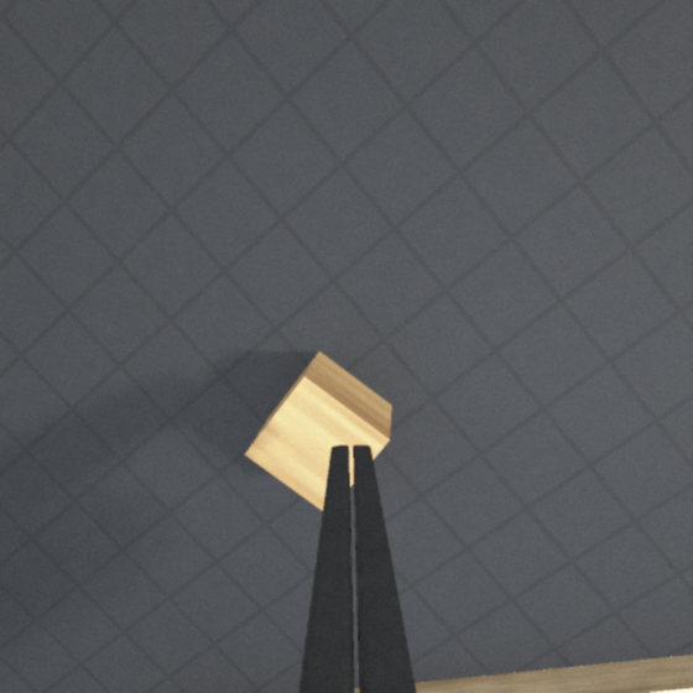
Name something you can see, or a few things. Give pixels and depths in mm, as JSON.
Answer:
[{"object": "cube", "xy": [318, 427], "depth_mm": 141}]

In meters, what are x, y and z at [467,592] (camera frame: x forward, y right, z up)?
(0.176, 0.036, -0.074)

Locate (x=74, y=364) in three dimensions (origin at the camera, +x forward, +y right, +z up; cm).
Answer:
(17.1, -7.9, -0.5)

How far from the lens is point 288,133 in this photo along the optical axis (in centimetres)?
15.1

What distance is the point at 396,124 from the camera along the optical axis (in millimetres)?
148

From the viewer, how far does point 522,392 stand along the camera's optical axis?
16.0 centimetres

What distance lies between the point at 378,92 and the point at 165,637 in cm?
17.7

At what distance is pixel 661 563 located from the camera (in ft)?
0.551

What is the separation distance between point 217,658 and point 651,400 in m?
0.155

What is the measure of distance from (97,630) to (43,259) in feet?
0.397

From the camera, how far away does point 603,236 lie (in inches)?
5.87

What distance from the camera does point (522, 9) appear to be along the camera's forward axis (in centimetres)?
13.9

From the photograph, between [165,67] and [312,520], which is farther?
[312,520]

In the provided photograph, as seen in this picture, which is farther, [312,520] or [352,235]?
[312,520]

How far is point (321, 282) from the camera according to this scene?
159mm

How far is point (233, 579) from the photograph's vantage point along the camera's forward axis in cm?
18.3

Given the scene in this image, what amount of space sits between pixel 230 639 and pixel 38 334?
0.112 m

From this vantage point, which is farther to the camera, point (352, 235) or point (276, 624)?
point (276, 624)
